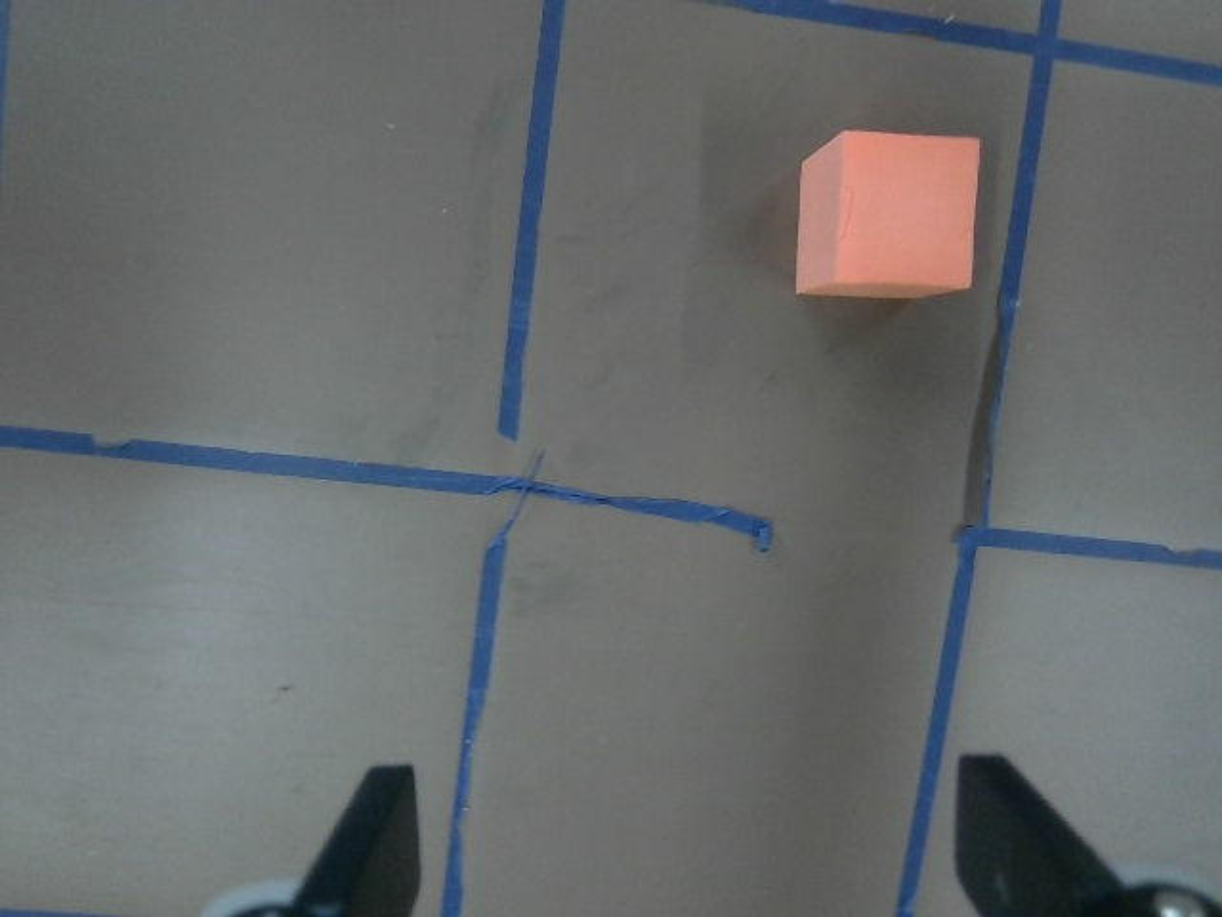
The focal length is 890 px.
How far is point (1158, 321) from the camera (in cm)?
44.8
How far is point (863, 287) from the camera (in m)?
0.390
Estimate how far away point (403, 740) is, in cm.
44.2
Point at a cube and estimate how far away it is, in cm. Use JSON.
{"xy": [888, 199], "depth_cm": 36.7}
